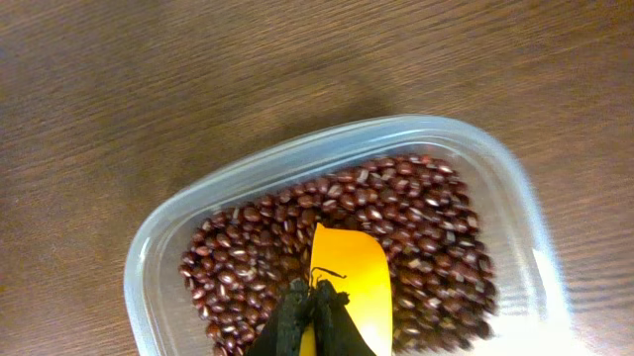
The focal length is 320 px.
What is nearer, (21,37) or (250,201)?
(250,201)

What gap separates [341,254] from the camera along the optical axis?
0.401ft

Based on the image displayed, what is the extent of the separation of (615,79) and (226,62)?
8.83 inches

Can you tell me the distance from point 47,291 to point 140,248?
0.146 meters

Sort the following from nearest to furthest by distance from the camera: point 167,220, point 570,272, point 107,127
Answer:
point 167,220, point 570,272, point 107,127

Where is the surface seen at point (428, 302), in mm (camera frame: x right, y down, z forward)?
(51, 56, 143)

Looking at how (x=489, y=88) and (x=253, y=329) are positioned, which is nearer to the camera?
(x=253, y=329)

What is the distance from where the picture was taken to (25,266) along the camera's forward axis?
211 mm

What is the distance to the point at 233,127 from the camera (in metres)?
0.198

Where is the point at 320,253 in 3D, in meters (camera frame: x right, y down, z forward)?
(0.002, 0.029, 0.121)

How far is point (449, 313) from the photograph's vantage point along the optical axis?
0.143 metres

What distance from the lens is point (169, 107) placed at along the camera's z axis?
0.663 feet

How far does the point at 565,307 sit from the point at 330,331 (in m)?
0.187

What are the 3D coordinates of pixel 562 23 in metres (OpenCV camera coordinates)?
(0.141, -0.088, 0.181)

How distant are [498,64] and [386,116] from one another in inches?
2.75

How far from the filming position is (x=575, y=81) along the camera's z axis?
0.180 m

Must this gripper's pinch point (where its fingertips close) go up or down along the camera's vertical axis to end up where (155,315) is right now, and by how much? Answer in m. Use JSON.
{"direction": "down", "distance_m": 0.021}

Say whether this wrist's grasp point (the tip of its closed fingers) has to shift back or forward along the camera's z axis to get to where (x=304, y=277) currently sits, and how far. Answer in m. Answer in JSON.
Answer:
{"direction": "forward", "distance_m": 0.050}

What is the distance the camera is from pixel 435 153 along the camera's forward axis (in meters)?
0.136

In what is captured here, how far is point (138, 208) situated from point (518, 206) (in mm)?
206

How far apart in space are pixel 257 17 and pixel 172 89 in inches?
2.72

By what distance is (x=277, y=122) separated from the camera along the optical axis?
7.70 inches

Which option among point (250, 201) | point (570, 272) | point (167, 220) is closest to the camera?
point (167, 220)

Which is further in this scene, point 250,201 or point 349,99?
point 349,99

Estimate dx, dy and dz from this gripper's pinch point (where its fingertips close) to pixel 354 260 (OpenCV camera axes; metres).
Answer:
(0.015, -0.004, 0.026)

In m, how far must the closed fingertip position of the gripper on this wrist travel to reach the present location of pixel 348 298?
0.021

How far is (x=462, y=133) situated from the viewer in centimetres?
11.3
